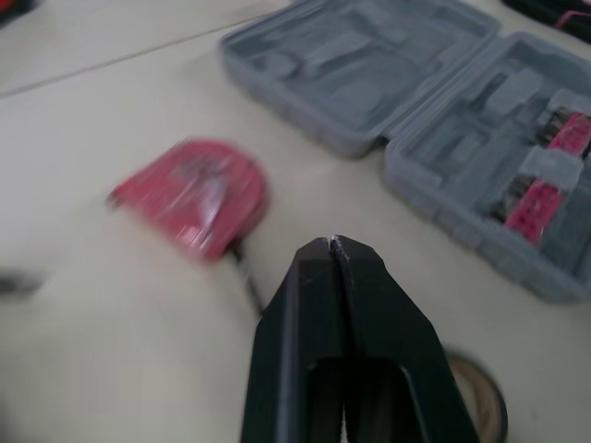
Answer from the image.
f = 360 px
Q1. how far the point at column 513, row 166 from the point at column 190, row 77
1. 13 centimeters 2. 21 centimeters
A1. 2

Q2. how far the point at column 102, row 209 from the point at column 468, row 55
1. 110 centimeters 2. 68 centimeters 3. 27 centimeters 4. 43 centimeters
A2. 3

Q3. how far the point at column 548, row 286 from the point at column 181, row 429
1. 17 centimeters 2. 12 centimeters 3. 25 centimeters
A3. 1

